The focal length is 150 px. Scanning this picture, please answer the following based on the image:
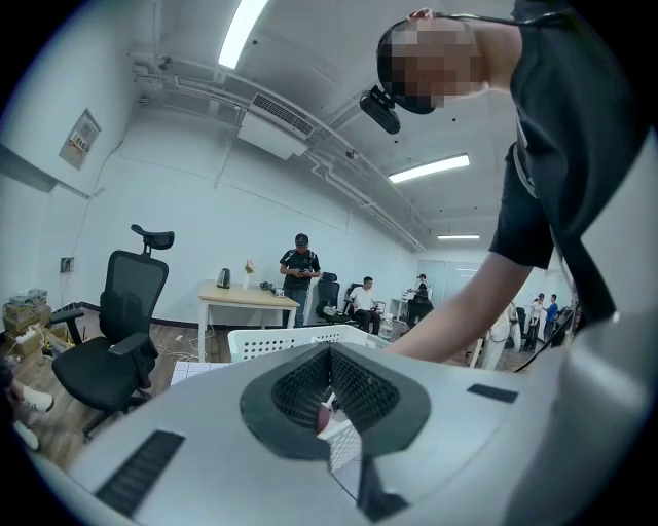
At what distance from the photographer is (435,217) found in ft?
14.158

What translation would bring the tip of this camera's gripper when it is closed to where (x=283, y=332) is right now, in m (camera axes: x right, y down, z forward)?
(-0.113, 0.104, 0.226)

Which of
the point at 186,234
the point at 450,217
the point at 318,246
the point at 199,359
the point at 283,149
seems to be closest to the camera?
the point at 199,359

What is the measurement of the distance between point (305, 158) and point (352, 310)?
3.153m

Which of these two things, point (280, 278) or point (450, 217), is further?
point (450, 217)

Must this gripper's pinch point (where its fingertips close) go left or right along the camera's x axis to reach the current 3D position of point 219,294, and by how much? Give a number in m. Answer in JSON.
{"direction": "left", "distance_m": 1.045}

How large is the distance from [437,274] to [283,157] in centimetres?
559.8

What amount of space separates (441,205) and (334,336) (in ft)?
16.401

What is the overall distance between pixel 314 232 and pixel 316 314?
1.636 m

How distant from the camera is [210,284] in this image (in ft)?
5.269

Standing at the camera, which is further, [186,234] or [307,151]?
[307,151]

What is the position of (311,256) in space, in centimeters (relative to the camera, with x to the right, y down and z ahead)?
(-24.6, -11.6, 216.0)

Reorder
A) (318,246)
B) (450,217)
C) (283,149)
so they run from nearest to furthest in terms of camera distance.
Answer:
(283,149), (318,246), (450,217)

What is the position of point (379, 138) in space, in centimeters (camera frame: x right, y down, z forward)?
(90.2, -223.1, 221.9)

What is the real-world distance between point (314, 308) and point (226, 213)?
2.279 meters

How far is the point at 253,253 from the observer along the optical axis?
2.250 metres

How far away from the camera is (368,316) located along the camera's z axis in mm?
3053

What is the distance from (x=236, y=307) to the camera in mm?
2178

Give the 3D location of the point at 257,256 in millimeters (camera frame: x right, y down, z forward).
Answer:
(-1103, -129, 2291)

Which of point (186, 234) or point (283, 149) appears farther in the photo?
point (283, 149)

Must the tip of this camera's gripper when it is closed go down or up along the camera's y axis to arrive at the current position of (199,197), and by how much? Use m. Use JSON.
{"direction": "up", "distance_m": 0.980}

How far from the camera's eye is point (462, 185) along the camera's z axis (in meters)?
2.681

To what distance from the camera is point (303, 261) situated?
6.928 feet

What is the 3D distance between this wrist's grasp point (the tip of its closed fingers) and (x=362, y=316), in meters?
3.224

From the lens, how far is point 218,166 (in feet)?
5.791

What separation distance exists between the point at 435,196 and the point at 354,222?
2.367 metres

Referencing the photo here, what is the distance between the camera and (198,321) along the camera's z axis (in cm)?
178.5
